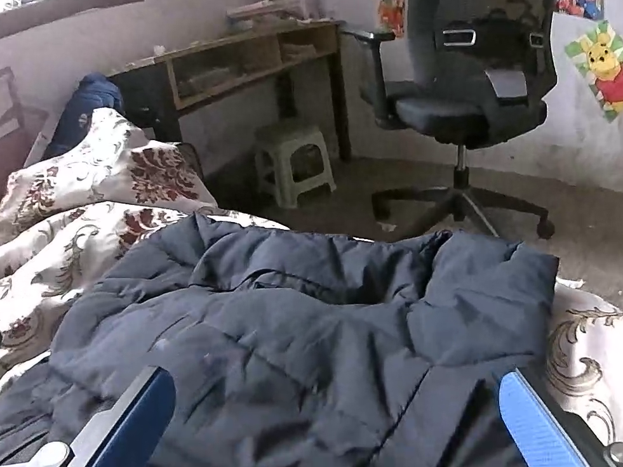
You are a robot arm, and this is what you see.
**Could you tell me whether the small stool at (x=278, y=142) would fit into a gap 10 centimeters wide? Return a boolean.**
False

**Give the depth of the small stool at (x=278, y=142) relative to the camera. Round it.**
Roughly 150 centimeters.

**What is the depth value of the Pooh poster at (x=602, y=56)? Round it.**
Roughly 119 centimeters.

